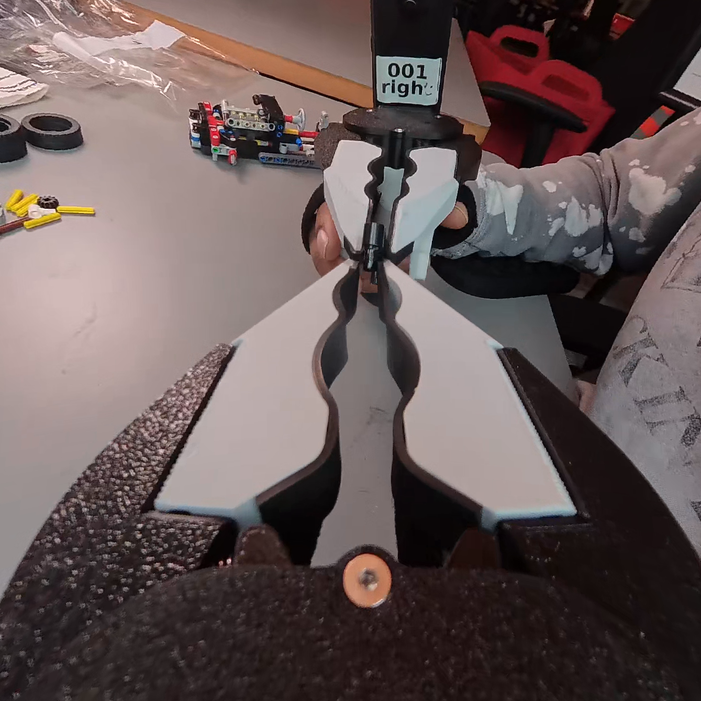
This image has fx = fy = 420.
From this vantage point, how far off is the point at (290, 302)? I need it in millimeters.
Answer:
111 millimeters.
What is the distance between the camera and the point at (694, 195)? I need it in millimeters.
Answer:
313 millimeters or so.
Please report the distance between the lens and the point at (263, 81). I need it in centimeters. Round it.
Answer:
The depth is 59 centimeters.
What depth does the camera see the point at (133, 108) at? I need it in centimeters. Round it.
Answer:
45 centimeters.
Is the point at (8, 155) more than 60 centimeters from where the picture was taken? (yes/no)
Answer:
no
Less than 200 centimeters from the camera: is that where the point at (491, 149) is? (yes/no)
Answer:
yes
